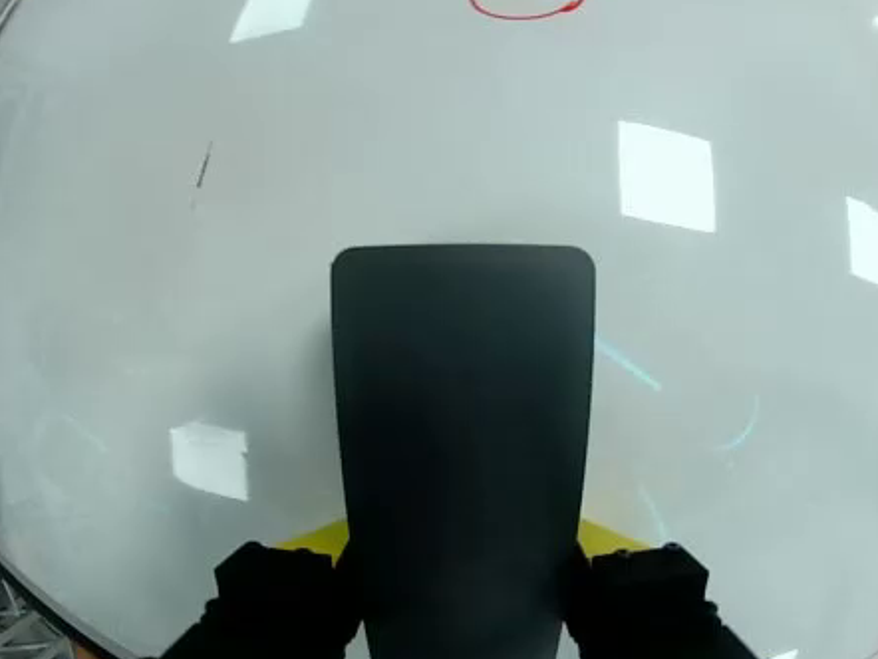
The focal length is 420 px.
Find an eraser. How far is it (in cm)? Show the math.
Position in the image: (461, 403)
Endpoints: (342, 468), (585, 468)
Size in the image = 585 - 342 = 243 px
Actual size: about 4.9 cm
Depth = focal length * actual size / size in the image = 420 * 4.9 / 243 = 8.5 cm
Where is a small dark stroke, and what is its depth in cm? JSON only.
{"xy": [205, 167], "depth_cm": 10.8}
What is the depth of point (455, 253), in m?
0.073
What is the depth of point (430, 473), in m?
0.080
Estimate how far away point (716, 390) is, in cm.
10.6
